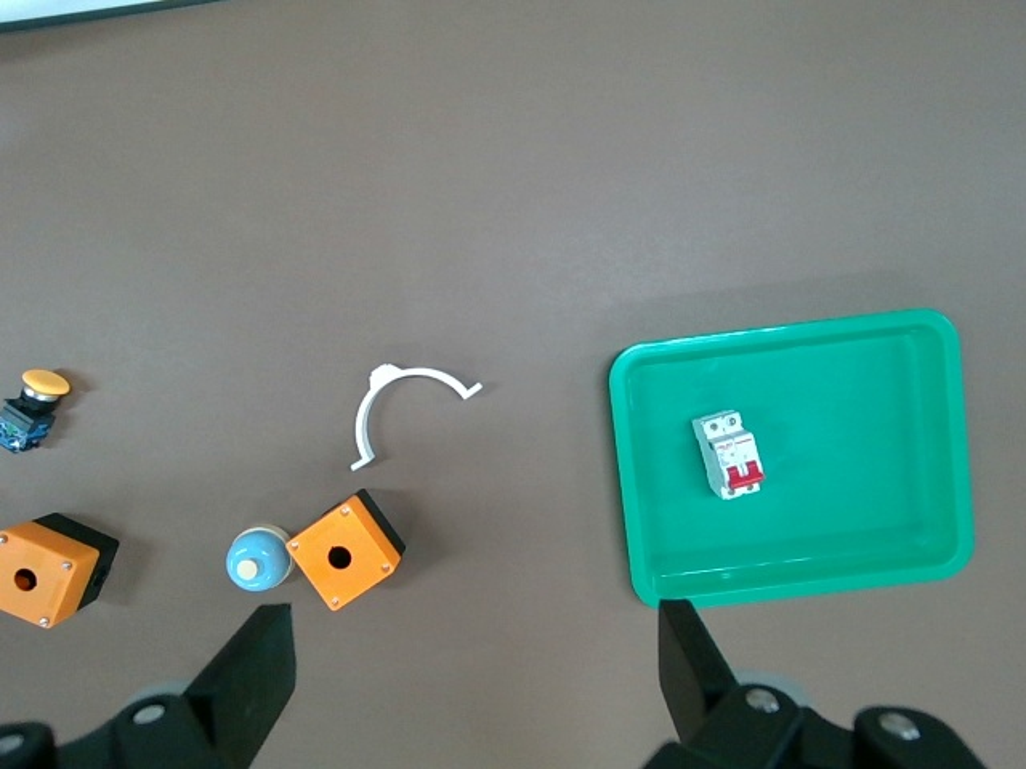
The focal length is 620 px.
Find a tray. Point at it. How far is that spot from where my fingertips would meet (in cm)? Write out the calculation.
Where the fingertips would meet: at (476, 612), depth ≈ 16.4 cm
Tray: at (850, 401), depth ≈ 60.8 cm
Ahead = object depth − fingertip depth = 60.8 − 16.4 = 44.4 cm
Right of the fingertips ≈ 34.0 cm
Down from the fingertips ≈ -4.6 cm
Total distance = √(ahead² + right² + down²) = √(44.4² + 34.0² + (-4.6)²) = 56.1 cm
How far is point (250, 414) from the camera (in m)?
0.624
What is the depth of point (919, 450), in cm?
61.0
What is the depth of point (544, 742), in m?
0.645
